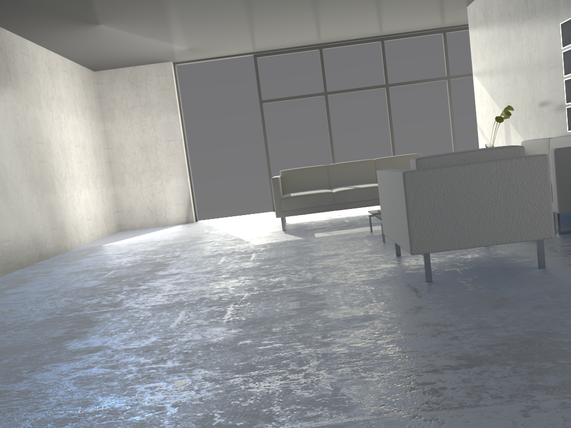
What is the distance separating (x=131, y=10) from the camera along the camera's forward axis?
5160 mm

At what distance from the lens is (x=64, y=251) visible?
594 centimetres

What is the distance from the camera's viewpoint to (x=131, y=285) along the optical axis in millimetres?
3505

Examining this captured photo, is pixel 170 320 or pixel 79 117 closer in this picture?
pixel 170 320

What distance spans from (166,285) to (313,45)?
5.42 meters

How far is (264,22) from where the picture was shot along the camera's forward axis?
6.13 meters

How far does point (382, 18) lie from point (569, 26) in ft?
8.72

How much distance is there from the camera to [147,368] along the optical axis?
1.89 meters

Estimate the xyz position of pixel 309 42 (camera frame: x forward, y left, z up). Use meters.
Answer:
(7.43, -0.36, 2.58)

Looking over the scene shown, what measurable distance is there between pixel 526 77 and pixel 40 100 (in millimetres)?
5460

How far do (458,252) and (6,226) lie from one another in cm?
418

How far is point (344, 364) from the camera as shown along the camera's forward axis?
66.6 inches

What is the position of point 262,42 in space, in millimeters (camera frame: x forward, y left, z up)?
(7092, 324, 2467)

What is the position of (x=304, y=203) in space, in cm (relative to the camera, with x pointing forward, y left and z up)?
(535, -21, 11)

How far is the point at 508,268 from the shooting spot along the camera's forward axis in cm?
267

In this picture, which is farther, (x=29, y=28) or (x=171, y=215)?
(x=171, y=215)

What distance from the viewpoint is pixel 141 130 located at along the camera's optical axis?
302 inches

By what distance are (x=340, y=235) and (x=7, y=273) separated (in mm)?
3206

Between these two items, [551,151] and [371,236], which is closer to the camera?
[551,151]

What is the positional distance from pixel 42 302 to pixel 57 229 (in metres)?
2.78

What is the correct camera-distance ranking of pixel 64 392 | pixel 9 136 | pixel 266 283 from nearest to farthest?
pixel 64 392
pixel 266 283
pixel 9 136

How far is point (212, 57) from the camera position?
7609 mm

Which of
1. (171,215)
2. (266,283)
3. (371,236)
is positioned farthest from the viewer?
(171,215)
